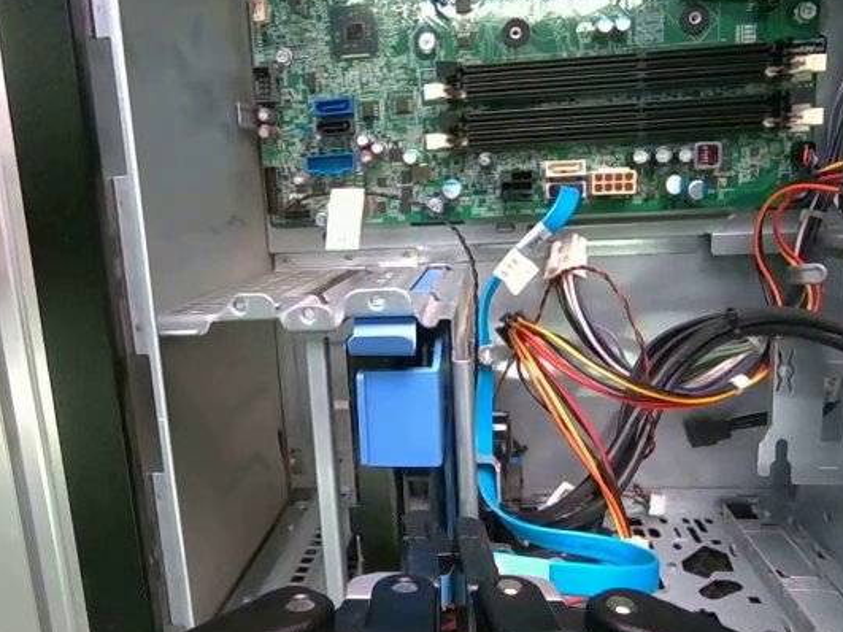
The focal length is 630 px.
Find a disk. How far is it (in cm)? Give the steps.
Location: (399, 400)
Edge pixels: (400, 370), (400, 467)
Apparent size = 467 − 370 = 97 px
Physical size ≈ 2.6 cm
Depth = focal length × physical size / apparent size = 630 × 2.6 / 97 = 16.9 cm
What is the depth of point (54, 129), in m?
0.145
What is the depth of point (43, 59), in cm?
14.3
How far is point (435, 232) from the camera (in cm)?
30.3
